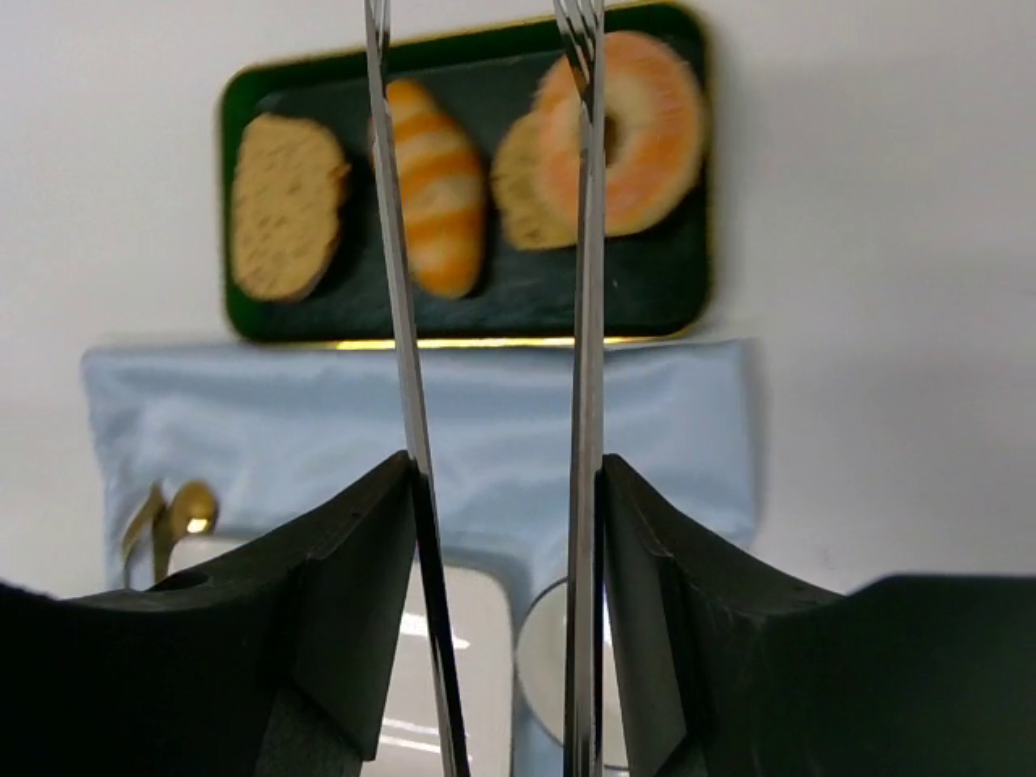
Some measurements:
<question>Taking the blue cloth at (279,428) as the starting point, is the dark tray at (483,73) up or down in the frame? Return JSON.</question>
<answer>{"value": "up"}</answer>
<question>To be horizontally centred in the wrist-camera photo, does the bread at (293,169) need to move right or left? Return JSON.</question>
<answer>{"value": "right"}</answer>
<question>which way does the blue cloth at (279,428) need to move to get to the dark tray at (483,73)? left or right? Return JSON.</question>
<answer>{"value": "right"}</answer>
<question>Should the blue cloth at (279,428) go down or up in the frame in order to reach the bread? Return JSON.</question>
<answer>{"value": "up"}</answer>
